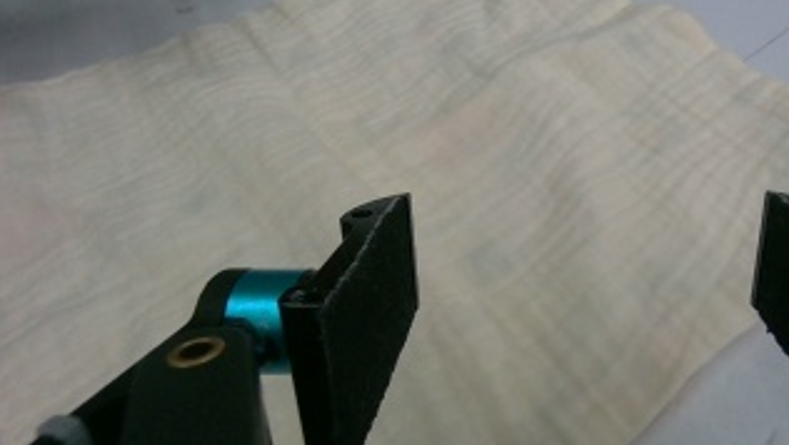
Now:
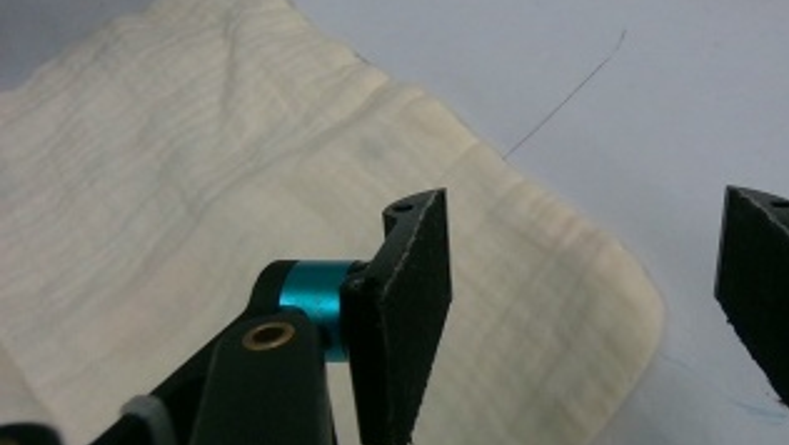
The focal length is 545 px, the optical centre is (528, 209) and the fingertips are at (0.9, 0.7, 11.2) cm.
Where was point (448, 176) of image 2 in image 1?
[698, 68]
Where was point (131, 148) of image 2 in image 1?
[415, 33]
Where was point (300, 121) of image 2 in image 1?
[561, 23]
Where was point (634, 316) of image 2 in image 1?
out of view
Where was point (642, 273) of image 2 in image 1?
out of view
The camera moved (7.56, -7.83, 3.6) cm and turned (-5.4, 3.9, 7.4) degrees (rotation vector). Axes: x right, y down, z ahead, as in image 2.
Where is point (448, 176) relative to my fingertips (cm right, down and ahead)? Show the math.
Same point in image 1: (698, 68)
Lens distortion: small
With the camera's turn undone = (698, 68) rotated by (5.4, -3.9, -7.4) degrees = (640, -4)
Parallax in x = 640 - 448 = 192 px
Pixels from centre = 640 - 528 = 112 px
Depth = (focal length · move right - pixels from centre · move ahead) / parallax = (545 · 7.56 - 112 · 3.6) / 192 = (4120.2 - 403.2) / 192 = 3717 / 192 = 19.4 cm
Right of the camera = (x - centre x) · depth / focal length = (448 - 528) · 19.4 / 545 = -2.8 cm
Down from the camera = (y - centre y) · depth / focal length = (176 - 209) · 19.4 / 545 = -1.2 cm
Offset = (right, down, depth) - fingertips = (-2.8, -1.2, 19.4) - (0.9, 0.7, 11.2) = (-3.7, -1.9, 8.2) cm
Is that point where the fingertips would close? no
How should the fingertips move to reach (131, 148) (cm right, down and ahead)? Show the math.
Same point in image 1: (415, 33)
Lens distortion: small
With the camera's turn undone = (415, 33) rotated by (5.4, -3.9, -7.4) degrees = (345, -10)
Parallax in x = 345 - 131 = 214 px
Pixels from centre = 345 - 528 = -183 px
Depth = (focal length · move right - pixels from centre · move ahead) / parallax = (545 · 7.56 - (-183) · 3.6) / 214 = (4120.2 - (-658.8)) / 214 = 4779 / 214 = 22.3 cm
Right of the camera ≈ -16.5 cm
Down from the camera ≈ -2.5 cm
Offset = (right, down, depth) - fingertips = (-16.5, -2.5, 22.3) - (0.9, 0.7, 11.2) = (-17.4, -3.2, 11.1) cm
Is that point where the fingertips would close? no
